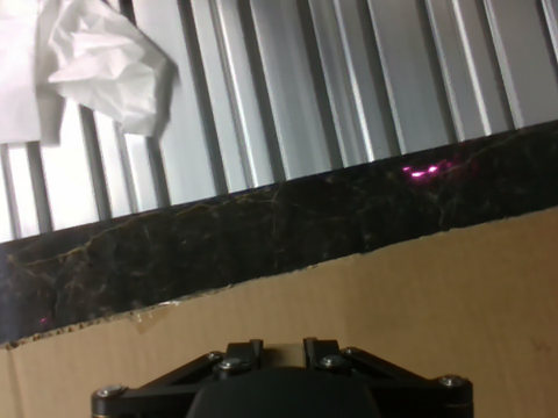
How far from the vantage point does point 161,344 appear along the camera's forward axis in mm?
337

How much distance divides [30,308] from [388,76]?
28.2 cm

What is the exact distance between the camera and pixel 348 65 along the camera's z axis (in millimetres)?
356

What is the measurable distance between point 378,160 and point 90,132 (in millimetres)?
195

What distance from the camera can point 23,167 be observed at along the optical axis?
0.358 m

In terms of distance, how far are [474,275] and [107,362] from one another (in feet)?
0.785

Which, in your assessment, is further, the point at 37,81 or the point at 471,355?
the point at 37,81

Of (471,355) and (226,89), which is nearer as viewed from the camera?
(471,355)

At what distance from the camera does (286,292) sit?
1.104 ft

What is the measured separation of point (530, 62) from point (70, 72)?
0.308 meters

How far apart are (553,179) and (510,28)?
0.349 ft

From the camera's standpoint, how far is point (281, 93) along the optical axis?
355mm

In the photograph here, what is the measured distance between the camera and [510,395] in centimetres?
32.3

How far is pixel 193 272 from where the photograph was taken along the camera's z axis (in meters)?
0.345

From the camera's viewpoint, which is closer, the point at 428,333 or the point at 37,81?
the point at 428,333

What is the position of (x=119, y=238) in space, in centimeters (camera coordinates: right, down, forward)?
(-10.5, 2.0, 35.0)

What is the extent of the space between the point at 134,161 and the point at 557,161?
28.0 centimetres

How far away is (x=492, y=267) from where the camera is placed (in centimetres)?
33.2

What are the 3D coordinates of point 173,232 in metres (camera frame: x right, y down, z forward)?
(-0.069, 0.016, 0.349)

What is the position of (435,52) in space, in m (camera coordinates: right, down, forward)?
(0.106, -0.106, 0.353)

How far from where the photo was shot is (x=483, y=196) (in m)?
0.341
